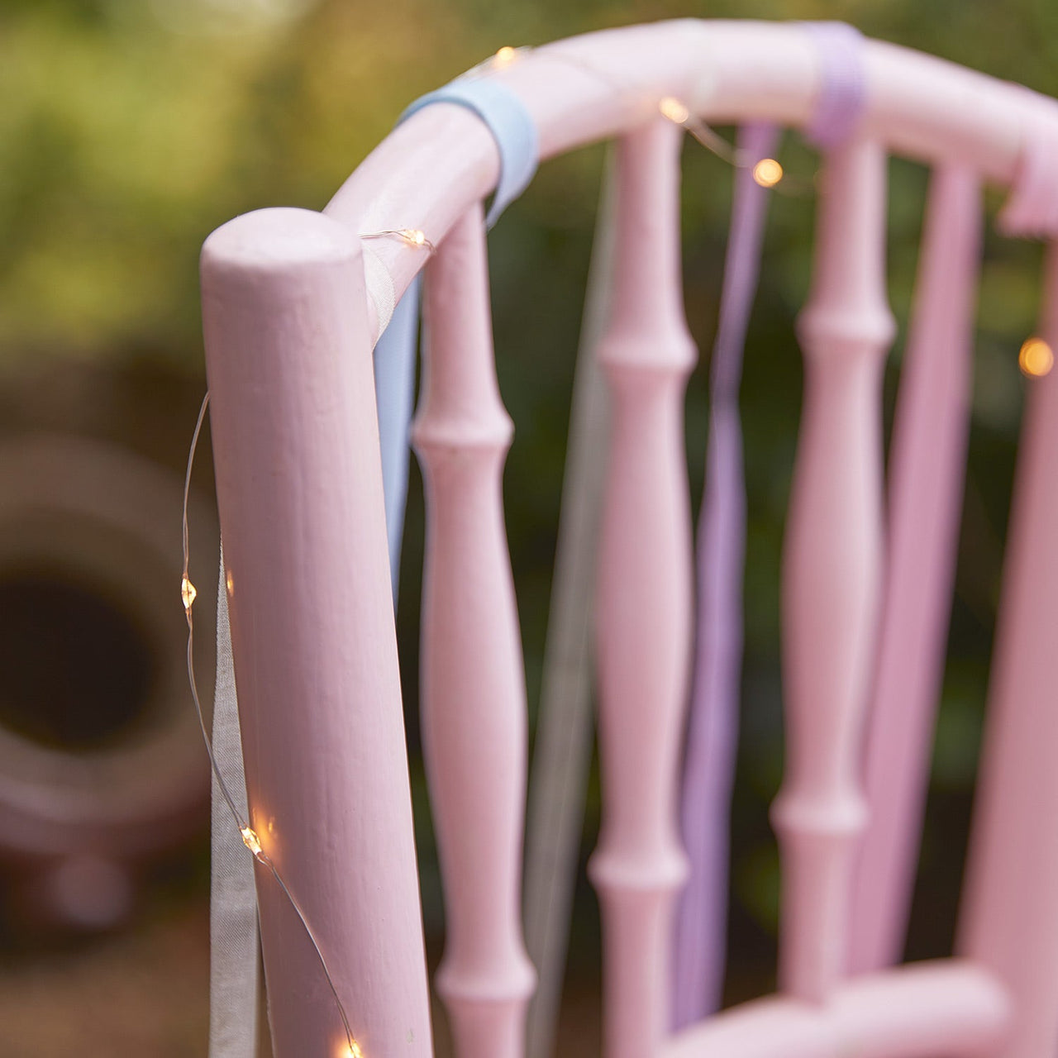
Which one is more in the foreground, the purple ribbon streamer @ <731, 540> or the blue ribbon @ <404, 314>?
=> The blue ribbon.
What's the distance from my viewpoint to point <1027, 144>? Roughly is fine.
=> 496 millimeters.
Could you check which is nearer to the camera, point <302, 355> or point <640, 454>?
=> Point <302, 355>.
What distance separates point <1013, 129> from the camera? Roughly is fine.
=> 495 millimeters.
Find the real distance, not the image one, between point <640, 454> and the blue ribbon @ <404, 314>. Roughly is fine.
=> 107 millimeters.
